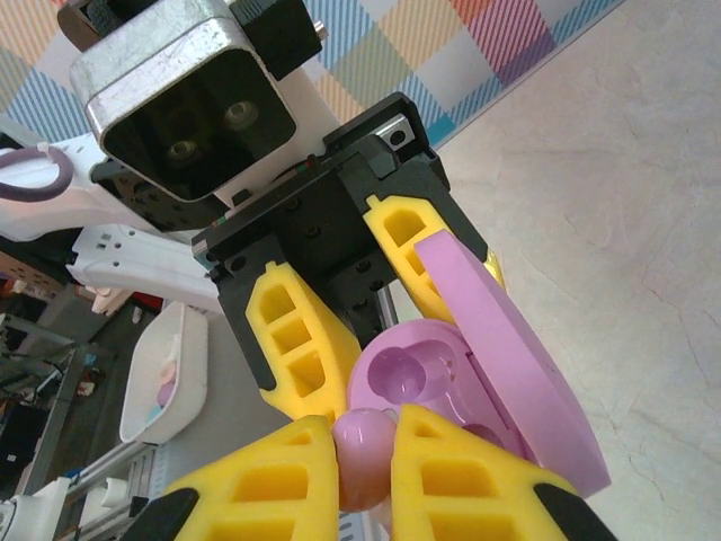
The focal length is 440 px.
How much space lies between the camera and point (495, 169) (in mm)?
533

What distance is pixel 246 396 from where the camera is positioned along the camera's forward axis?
0.65 meters

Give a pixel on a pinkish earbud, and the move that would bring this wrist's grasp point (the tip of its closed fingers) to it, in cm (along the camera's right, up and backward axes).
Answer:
(363,454), offset (0.0, 0.2, 1.2)

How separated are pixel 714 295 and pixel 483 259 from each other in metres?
0.30

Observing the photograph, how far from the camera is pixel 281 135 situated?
124 mm

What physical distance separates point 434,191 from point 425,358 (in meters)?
0.05

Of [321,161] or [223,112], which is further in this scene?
[321,161]

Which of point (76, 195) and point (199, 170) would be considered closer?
point (199, 170)

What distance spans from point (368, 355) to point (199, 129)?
0.239ft

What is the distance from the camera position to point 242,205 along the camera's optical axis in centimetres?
15.6

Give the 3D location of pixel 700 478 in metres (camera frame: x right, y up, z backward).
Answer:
(0.221, -0.132, -0.281)

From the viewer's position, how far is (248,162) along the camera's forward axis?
12.8 centimetres

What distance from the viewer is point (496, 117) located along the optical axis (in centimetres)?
57.6

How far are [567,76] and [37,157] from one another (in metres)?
0.55

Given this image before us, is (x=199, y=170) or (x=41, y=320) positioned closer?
(x=199, y=170)

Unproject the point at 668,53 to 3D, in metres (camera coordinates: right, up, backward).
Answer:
(0.319, 0.223, -0.447)

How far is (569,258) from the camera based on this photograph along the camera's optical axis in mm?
414

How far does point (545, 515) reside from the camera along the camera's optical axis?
0.183 ft

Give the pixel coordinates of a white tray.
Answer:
[170, 378]
